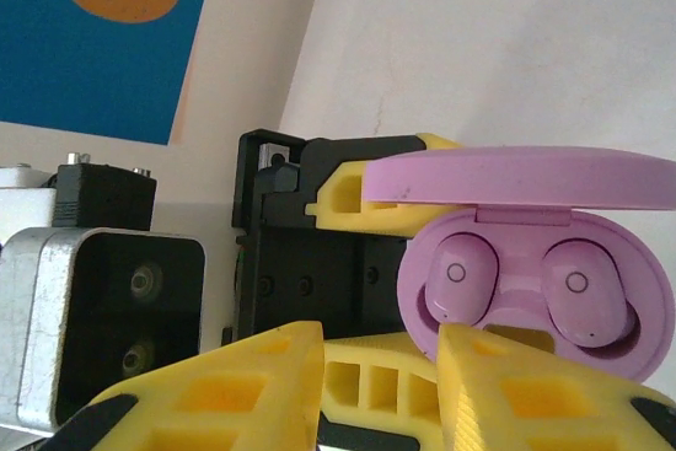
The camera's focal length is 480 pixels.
sideways and up-down TCP shift to the pink charging case located at (525, 267)	right: 3.1 centimeters; up: 0.8 centimeters
left or right from the gripper to the earbud located at (590, 312)	right
the lid located at (494, 177) lateral side relative to the gripper	right
gripper approach offset of the pink charging case located at (525, 267)	1.4 centimeters
